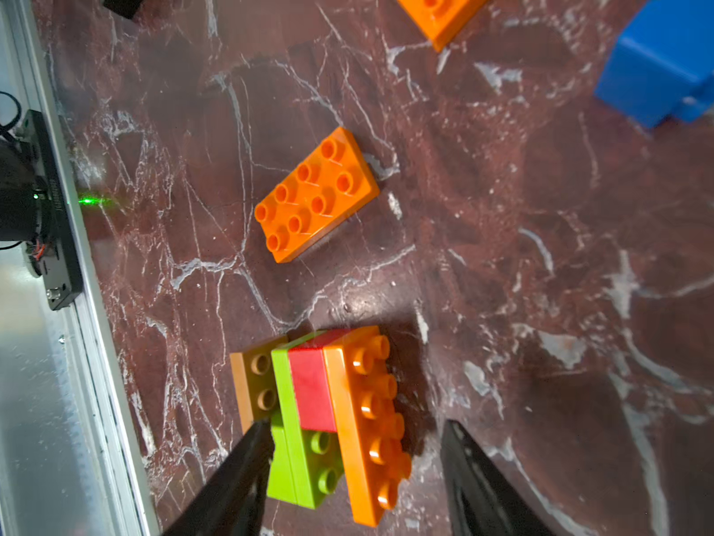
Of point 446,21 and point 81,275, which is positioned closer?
point 446,21

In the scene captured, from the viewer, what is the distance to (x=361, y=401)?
121 millimetres

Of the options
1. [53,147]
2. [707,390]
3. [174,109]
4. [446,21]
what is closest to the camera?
[707,390]

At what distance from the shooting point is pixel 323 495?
0.450 ft

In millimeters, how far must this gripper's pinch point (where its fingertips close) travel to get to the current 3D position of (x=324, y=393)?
33

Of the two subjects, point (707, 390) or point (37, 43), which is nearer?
point (707, 390)

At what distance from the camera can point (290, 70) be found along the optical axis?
14.9cm

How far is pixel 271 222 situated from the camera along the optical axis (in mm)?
152

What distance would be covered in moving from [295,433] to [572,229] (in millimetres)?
139

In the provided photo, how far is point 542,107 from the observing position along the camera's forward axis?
0.380 feet

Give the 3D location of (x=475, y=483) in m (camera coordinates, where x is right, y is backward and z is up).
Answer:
(0.027, -0.070, -0.046)

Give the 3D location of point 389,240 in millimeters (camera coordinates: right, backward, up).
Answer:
(15, -138, 12)

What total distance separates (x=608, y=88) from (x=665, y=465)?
0.12m

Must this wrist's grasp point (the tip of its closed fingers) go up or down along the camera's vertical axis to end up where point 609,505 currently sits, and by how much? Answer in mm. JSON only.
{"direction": "down", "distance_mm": 34}

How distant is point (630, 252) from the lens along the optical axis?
0.351 ft

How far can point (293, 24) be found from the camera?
14.8cm

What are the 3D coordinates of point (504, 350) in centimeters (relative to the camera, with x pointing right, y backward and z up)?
(6.3, -12.9, -3.3)

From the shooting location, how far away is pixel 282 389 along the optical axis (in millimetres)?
138

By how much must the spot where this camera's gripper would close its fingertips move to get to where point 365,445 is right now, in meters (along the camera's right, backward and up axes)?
(0.004, -0.024, -0.016)

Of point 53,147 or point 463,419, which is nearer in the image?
point 463,419

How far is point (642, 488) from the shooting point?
109 millimetres

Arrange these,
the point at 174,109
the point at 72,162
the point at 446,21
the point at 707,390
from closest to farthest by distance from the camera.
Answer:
the point at 707,390, the point at 446,21, the point at 174,109, the point at 72,162

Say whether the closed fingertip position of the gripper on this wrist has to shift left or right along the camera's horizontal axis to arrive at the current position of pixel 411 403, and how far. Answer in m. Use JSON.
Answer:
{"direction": "right", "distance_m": 0.025}

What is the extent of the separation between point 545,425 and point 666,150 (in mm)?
103

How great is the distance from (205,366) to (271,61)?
0.597ft

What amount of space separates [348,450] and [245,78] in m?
0.18

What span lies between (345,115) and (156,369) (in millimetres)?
236
